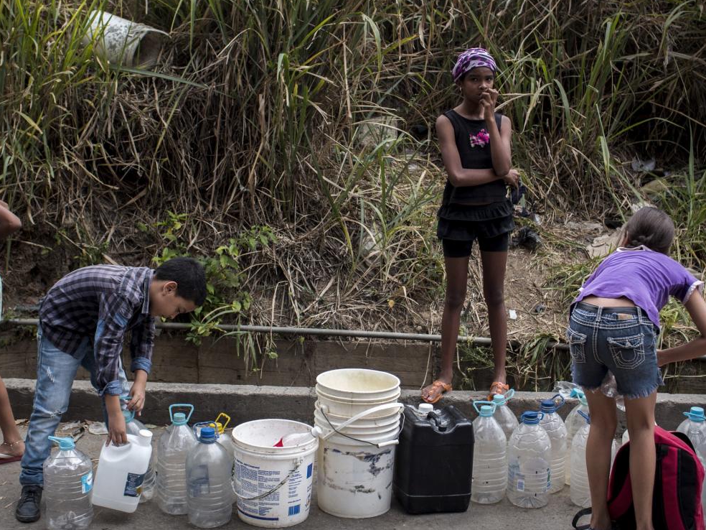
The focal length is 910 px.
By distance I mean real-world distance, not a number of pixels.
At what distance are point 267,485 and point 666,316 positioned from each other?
299cm

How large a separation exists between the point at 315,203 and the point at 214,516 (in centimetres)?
256

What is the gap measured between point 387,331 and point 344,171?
1264 millimetres

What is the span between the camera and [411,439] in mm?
4503

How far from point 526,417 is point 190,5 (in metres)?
3.61

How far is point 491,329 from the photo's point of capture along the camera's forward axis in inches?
213

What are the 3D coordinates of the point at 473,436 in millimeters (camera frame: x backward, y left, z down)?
(-4518, -590, 838)

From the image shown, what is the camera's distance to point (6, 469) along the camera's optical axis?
15.9 feet

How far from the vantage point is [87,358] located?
4496mm

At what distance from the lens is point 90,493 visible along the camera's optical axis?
430 cm

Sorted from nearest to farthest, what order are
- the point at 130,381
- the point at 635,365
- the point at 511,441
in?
the point at 635,365
the point at 511,441
the point at 130,381

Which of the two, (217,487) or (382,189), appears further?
(382,189)

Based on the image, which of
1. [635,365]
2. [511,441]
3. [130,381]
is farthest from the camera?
[130,381]

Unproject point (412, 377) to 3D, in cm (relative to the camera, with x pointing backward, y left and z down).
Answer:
(-571, -37, 70)

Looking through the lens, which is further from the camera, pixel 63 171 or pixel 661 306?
pixel 63 171

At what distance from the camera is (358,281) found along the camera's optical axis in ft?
19.7

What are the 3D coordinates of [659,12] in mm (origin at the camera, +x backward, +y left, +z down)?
(-7457, -2529, -2084)

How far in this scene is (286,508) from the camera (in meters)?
4.30

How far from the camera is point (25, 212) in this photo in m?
5.93

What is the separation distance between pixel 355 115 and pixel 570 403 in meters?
2.61

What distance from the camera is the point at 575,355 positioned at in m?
4.05

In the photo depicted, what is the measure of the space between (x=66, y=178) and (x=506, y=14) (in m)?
3.69

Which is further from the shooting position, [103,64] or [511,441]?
[103,64]
